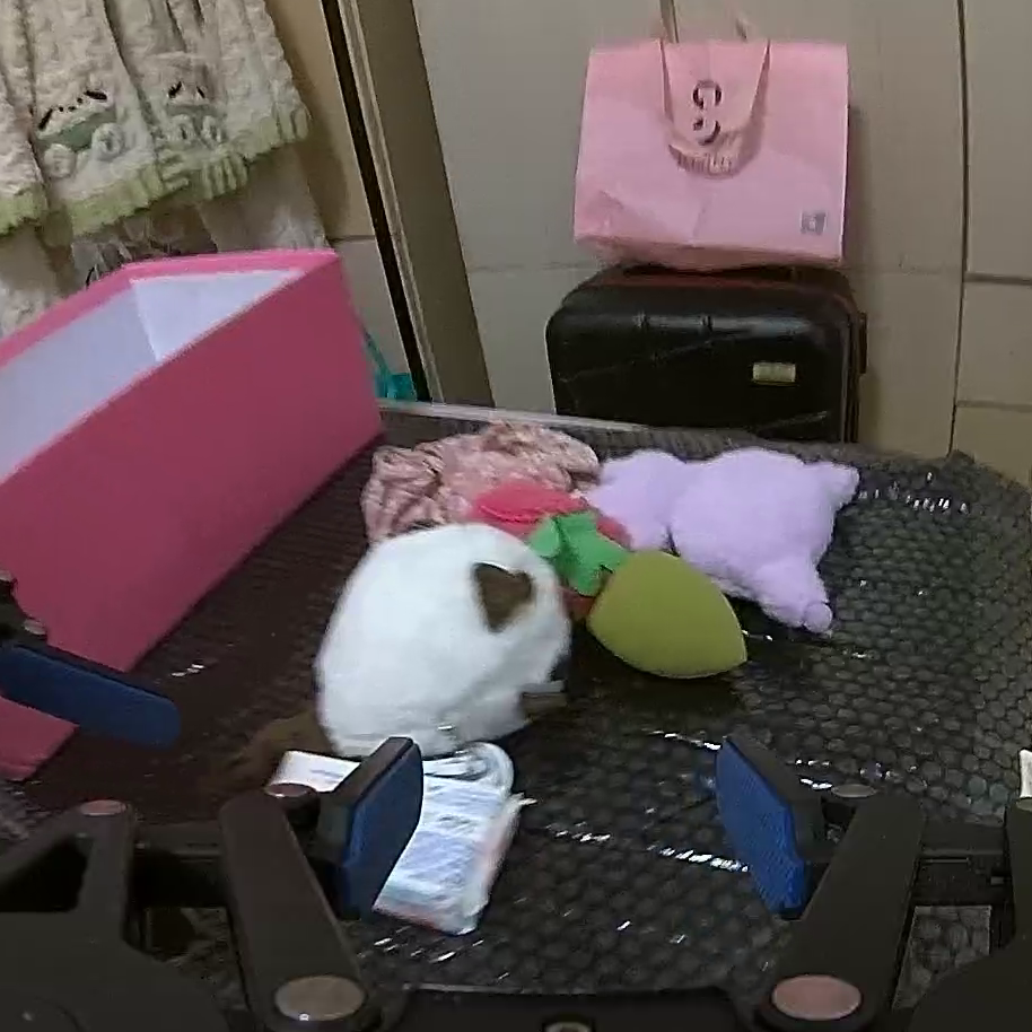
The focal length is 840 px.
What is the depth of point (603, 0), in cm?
87.9
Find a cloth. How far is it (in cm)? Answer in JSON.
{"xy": [430, 483], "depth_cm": 35.0}
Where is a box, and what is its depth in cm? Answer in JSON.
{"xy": [123, 448], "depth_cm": 31.4}
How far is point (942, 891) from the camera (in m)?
0.083
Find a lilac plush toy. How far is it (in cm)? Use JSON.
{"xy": [750, 519], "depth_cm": 30.5}
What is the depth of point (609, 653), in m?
0.307
